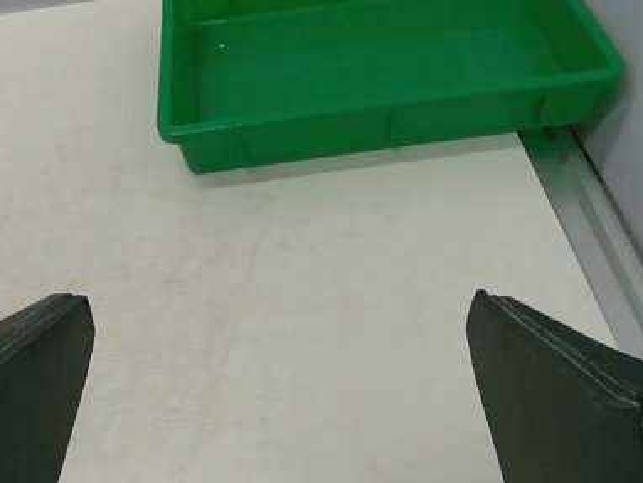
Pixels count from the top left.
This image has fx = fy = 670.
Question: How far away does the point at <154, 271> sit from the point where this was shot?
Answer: around 500 mm

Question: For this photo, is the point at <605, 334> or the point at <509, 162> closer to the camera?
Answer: the point at <605, 334>

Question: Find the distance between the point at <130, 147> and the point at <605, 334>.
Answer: around 409 mm

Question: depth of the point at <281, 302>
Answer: around 479 mm

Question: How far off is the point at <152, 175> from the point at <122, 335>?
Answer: around 155 mm

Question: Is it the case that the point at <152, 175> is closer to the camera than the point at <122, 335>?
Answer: no

